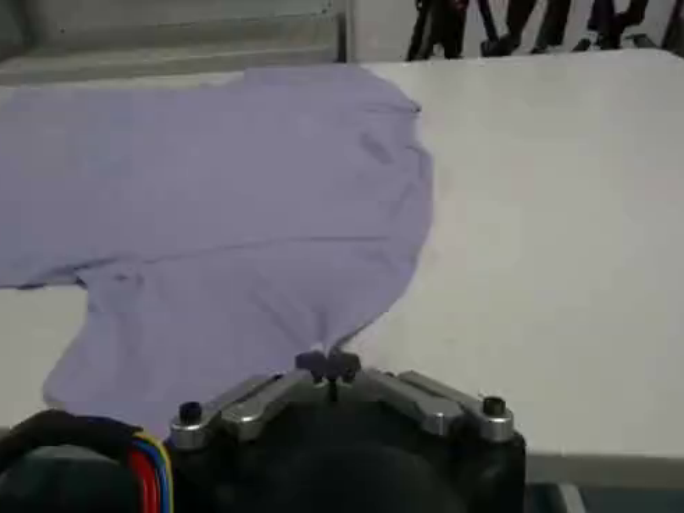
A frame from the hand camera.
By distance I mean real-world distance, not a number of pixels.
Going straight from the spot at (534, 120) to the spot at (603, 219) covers 16 centimetres.
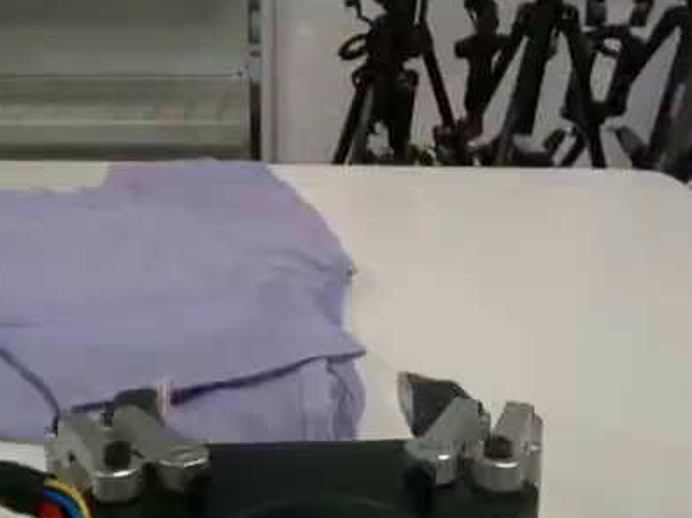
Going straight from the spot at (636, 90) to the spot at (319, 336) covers 124 centimetres.
